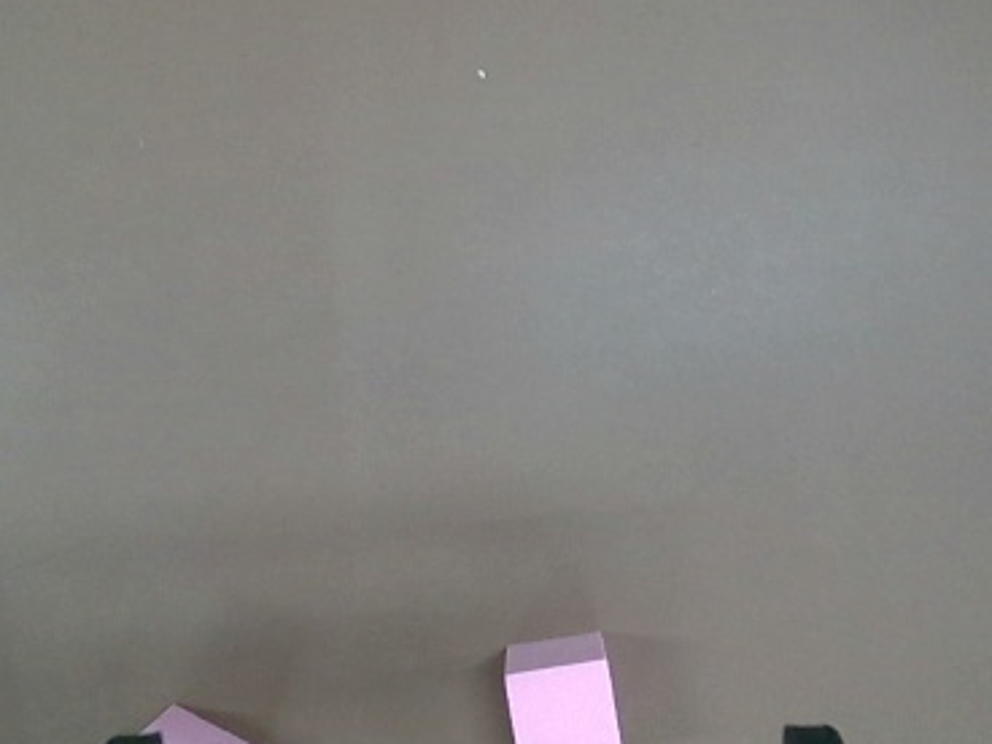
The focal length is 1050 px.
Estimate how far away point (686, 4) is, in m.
0.66
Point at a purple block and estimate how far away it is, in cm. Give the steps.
Pixel: (553, 680)
Edges: (509, 712), (613, 696)
Size in pixels = sqrt((613 - 509)**2 + (712 - 696)**2) = 105 px
Real size ~ 6.0 cm
Distance = focal length * real size / size in pixels = 1050 * 6.0 / 105 = 60.0 cm
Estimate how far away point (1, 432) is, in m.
0.66
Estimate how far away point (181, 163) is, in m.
0.66
